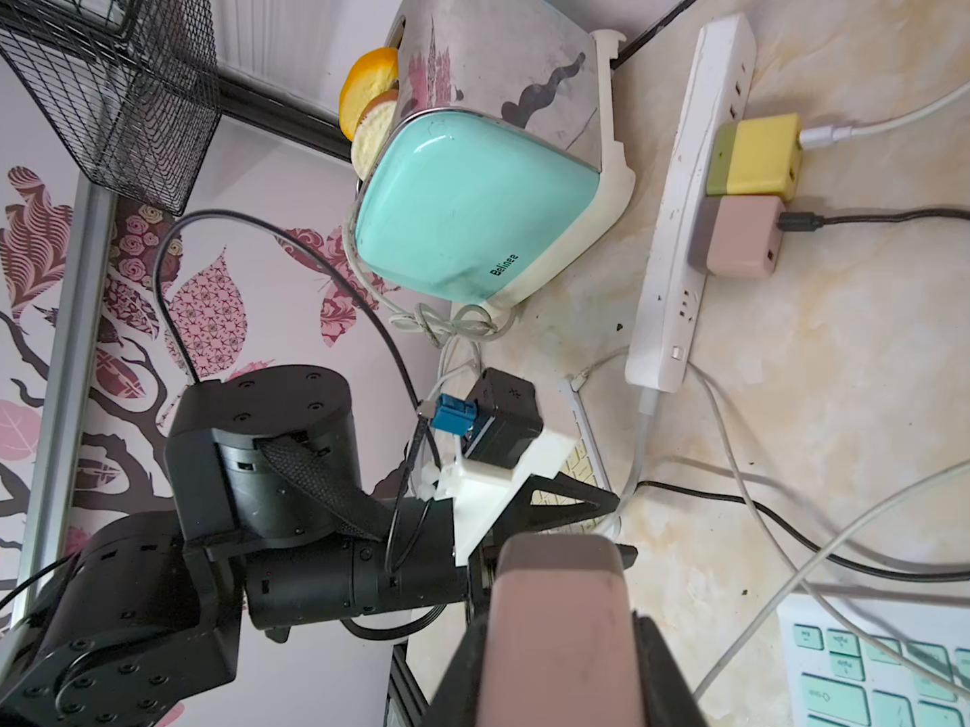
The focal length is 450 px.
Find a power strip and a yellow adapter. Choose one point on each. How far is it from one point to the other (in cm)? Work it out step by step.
Power strip: at (728, 46), depth ~ 29.4 cm
Yellow adapter: at (755, 147), depth ~ 27.3 cm
Offset in the image plane ~ 7.2 cm
Depth offset = 29.4 - 27.3 = 2.1 cm
Straight-line distance = sqrt(offset in the image plane**2 + depth offset**2) = sqrt(7.2**2 + 2.1**2) = 7.5 cm
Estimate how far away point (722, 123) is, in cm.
30.0
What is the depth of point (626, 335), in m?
0.39
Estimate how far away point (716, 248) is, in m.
0.29
